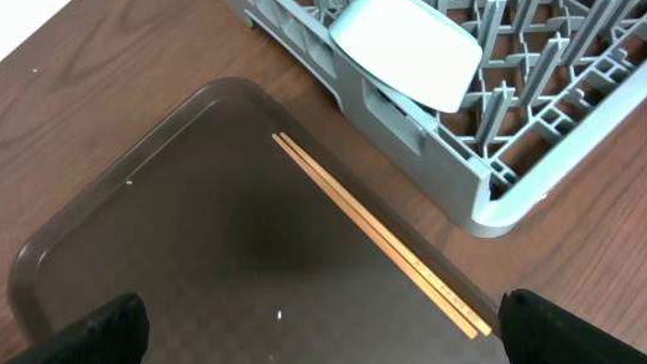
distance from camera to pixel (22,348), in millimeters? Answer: 362 mm
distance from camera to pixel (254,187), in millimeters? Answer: 368 mm
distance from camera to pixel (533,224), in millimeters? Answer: 315 mm
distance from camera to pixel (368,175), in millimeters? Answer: 355 mm
